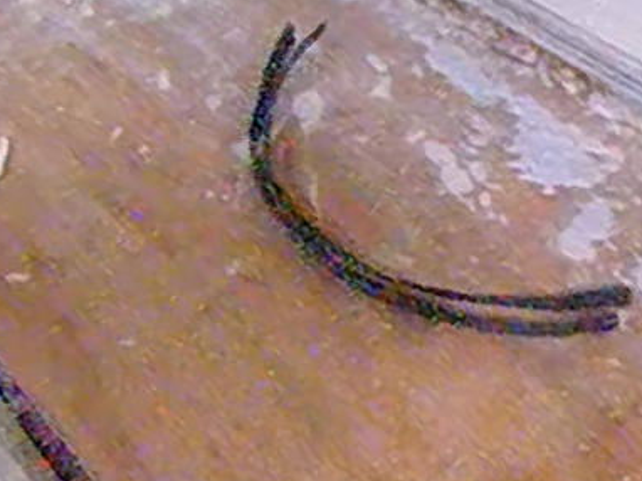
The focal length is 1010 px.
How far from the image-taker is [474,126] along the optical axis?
0.499 m

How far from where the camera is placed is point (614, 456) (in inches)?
15.27

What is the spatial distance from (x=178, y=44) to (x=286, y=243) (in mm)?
149

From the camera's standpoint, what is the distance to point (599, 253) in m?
0.444

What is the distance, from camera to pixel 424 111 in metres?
0.512

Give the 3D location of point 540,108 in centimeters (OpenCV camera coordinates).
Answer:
(11.0, -6.6, 49.8)

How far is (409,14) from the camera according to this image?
552 mm

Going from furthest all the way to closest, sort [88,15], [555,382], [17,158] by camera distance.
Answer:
[88,15] > [17,158] > [555,382]

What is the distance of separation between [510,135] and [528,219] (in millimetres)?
54

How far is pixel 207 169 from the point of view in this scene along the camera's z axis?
19.81 inches

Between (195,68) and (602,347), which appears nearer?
(602,347)

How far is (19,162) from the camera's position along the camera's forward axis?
521 millimetres

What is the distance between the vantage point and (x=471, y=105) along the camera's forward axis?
0.508m

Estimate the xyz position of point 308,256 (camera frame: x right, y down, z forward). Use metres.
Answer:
(-0.006, 0.007, 0.467)

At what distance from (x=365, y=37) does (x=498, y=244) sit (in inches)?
6.24

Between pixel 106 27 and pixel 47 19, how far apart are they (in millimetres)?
38

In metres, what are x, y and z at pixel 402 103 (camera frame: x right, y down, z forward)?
(0.042, -0.071, 0.517)

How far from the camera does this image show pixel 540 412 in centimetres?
40.0

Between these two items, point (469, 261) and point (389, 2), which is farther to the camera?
point (389, 2)

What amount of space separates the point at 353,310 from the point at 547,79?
160 millimetres

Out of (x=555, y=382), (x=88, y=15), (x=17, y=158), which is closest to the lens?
(x=555, y=382)

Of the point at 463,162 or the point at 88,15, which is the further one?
the point at 88,15

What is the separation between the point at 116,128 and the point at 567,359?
257mm
